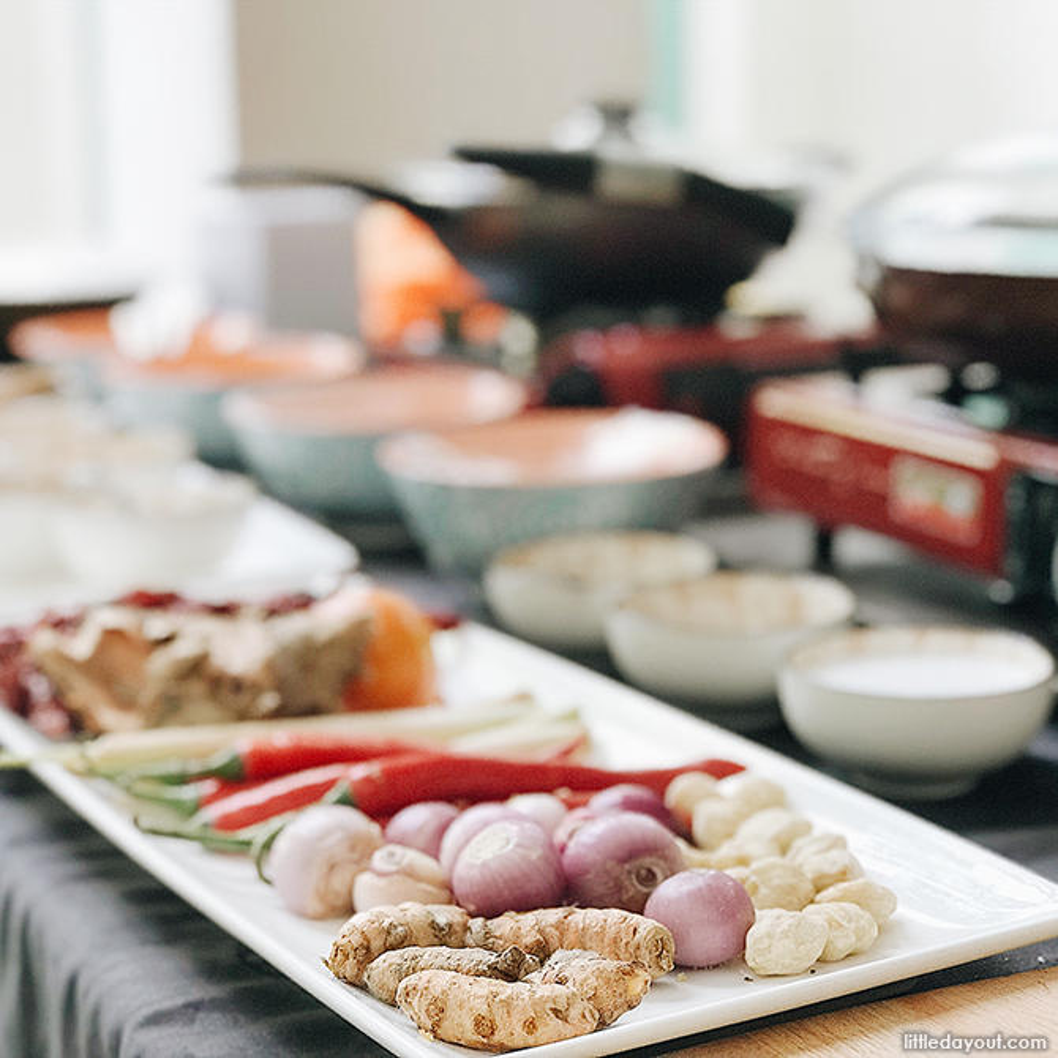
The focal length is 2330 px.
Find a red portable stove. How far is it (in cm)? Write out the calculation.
Position in the image: (694, 367)
Edges: (539, 376), (889, 351)
Size in pixels = sqrt((889 - 539)^2 + (376 - 351)^2) = 351 px
Actual size: about 25.0 cm
Distance from the camera = focal length * actual size / size in pixels = 2330 * 25.0 / 351 = 166.0 cm
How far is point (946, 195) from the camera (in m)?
1.329
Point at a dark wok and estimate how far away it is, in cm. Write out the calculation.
Position in the image: (594, 247)
Edges: (234, 180), (784, 242)
Size in pixels = sqrt((784 - 234)^2 + (242 - 180)^2) = 553 px
Actual size: about 40.0 cm
Distance from the camera = focal length * actual size / size in pixels = 2330 * 40.0 / 553 = 168.5 cm
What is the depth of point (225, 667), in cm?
121.7
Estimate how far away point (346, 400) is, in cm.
179.6
